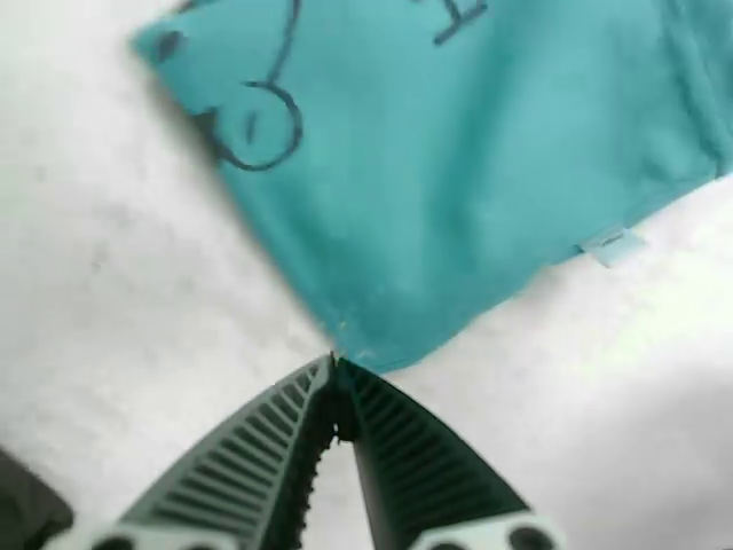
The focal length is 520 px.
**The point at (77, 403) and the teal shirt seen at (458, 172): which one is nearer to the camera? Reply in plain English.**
It's the teal shirt seen at (458, 172).

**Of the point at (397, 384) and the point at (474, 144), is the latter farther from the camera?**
no

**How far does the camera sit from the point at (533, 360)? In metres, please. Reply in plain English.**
About 0.217 m.

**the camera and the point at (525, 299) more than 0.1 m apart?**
yes

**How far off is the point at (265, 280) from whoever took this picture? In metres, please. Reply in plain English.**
Its depth is about 0.209 m.

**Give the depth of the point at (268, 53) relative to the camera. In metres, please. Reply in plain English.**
Approximately 0.181 m.

